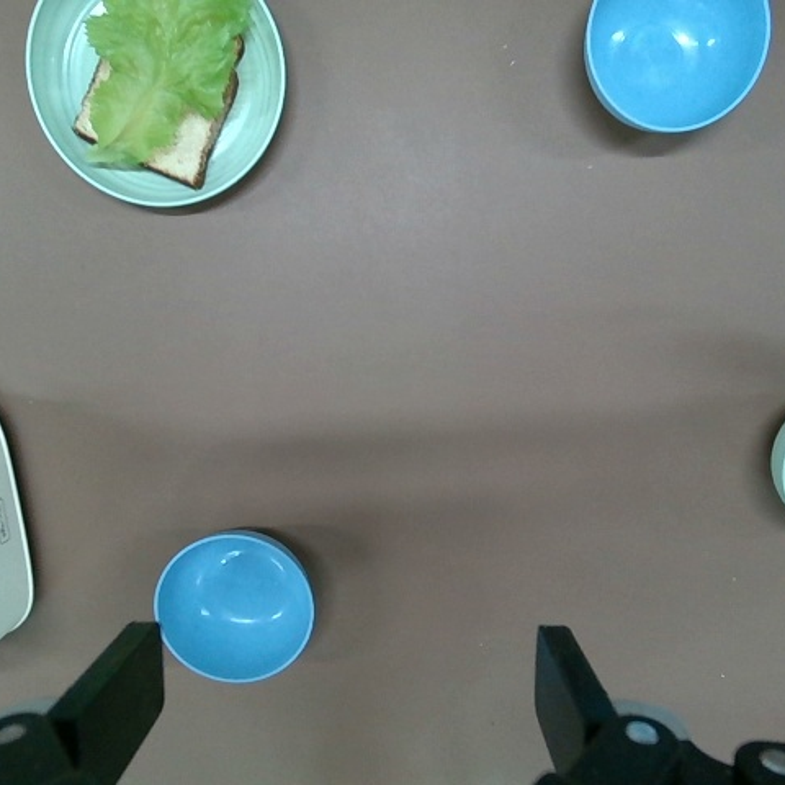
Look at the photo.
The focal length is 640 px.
Which way, left or right, should the robot turn its wrist to bring the green plate at (58, 56) to the middle of the picture?
Answer:
left
If the blue bowl at (233, 596) must end up exactly halfway across the photo, which way does it travel, left or right?
Answer:
right
